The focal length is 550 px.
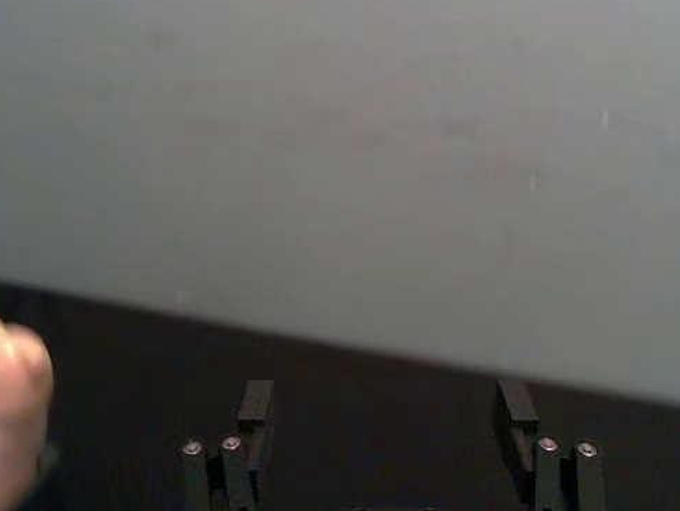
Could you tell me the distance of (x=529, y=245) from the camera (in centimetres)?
39.5

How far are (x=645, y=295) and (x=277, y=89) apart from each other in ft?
1.007

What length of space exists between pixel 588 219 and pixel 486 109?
0.108m

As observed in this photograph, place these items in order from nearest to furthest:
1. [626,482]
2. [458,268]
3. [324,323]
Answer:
[626,482] < [458,268] < [324,323]

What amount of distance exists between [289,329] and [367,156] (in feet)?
0.525

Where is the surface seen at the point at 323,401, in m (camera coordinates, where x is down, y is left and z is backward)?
(0.099, 0.011, -0.380)

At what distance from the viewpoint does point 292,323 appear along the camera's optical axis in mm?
455

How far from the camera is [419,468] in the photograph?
0.335 metres

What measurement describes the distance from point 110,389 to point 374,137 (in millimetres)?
247

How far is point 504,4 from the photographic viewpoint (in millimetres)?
336

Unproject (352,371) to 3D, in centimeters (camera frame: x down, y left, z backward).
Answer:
(8.5, -1.0, -41.2)

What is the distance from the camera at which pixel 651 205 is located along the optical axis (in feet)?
1.208

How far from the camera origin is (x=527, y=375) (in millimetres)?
438

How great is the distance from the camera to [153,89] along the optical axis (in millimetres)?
399

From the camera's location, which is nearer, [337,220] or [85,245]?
[337,220]

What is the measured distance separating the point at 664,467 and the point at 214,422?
0.290 meters

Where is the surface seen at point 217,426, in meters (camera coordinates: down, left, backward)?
(0.107, 0.076, -0.352)

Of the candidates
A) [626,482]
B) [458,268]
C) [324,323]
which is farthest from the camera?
[324,323]

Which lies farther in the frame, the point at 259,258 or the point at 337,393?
the point at 259,258

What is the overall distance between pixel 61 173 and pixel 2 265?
0.368 ft

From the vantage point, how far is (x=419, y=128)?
376 millimetres

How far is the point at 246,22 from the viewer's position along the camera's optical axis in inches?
14.50

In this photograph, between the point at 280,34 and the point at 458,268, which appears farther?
the point at 458,268
